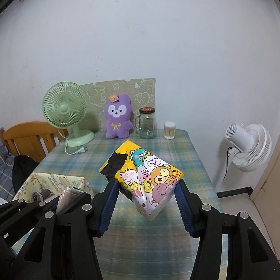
Q1. Distance of the green fan @ (65, 112) from the lens, in millimetres?
A1. about 510 millimetres

Q2. Which lies at the greater depth: the tabletop @ (169, 240) or the white fan @ (249, 144)?
A2. the white fan

Q3. Distance of the cartoon-printed tissue pack @ (142, 169) from camera < 200 millimetres? Answer yes or no.
A3. yes

Q4. distance camera the purple plush @ (117, 118)
Measure in millimetres.
A4. about 639 millimetres

